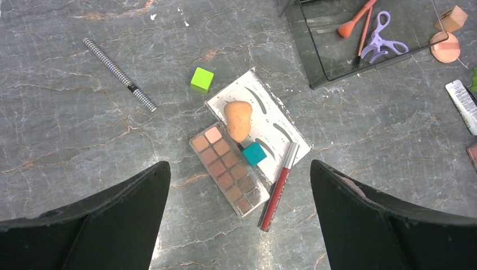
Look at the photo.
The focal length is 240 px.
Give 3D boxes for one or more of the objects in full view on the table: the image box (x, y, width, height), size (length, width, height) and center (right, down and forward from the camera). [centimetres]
1. green cube: [191, 67, 23, 27], [2.7, 2.5, 2.5], [-5.1, -7.3, 33.8] cm

